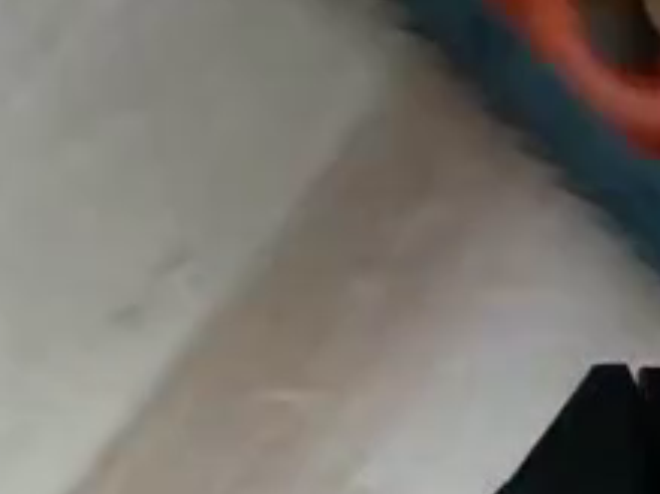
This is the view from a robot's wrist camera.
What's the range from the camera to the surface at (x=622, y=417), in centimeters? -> approx. 8.7 centimeters
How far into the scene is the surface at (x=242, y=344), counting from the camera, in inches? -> approx. 4.5 inches
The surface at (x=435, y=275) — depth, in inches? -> approx. 4.7 inches
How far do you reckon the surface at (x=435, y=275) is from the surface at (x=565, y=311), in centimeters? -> approx. 2.0 centimeters
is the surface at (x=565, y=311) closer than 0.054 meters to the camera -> no
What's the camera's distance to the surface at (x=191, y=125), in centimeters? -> approx. 10.8 centimeters
